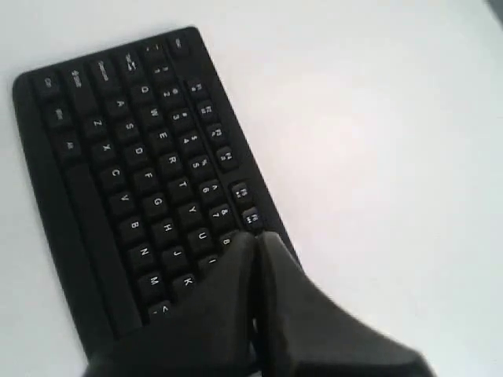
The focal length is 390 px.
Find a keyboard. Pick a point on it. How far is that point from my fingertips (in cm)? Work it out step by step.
Where the fingertips would meet: pixel (255, 281), depth: about 12.0 cm
Keyboard: pixel (147, 181), depth: about 25.6 cm
Forward = object depth - fingertip depth = 25.6 - 12.0 = 13.6 cm
Right of the fingertips: about -7.0 cm
Down from the fingertips: about -2.8 cm
Straight-line distance = sqrt(forward^2 + right^2 + down^2) = sqrt(13.6^2 + (-7.0)^2 + (-2.8)^2) = 15.5 cm
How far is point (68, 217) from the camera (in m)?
0.247
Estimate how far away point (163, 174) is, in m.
0.258
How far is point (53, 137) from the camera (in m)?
0.257
